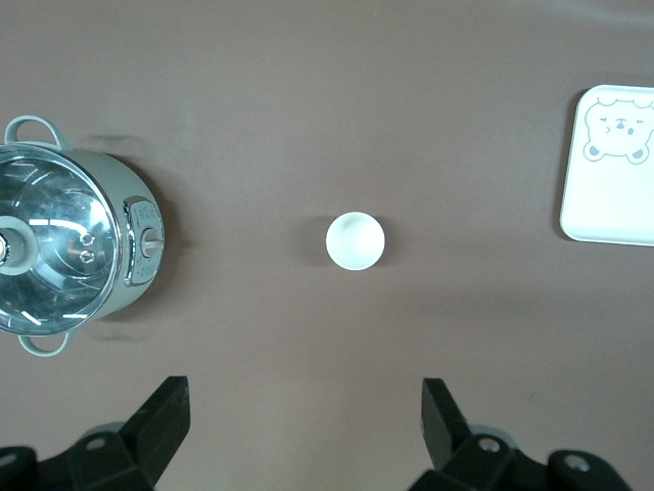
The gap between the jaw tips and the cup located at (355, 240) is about 391 mm.
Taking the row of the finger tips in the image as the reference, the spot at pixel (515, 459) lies below it.
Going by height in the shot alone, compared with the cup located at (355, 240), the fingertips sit lower.
